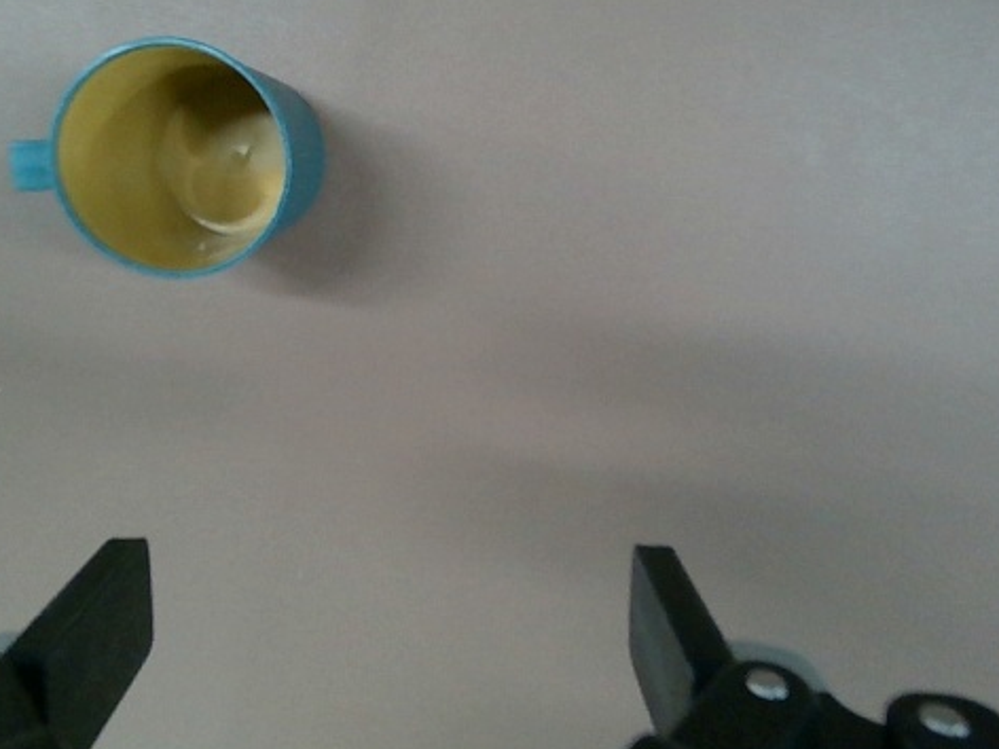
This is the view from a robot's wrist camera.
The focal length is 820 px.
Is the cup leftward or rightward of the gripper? That's left.
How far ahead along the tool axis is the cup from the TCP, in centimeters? 21.7 cm in the pointing direction.
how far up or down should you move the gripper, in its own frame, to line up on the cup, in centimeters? You need 8.4 cm up.
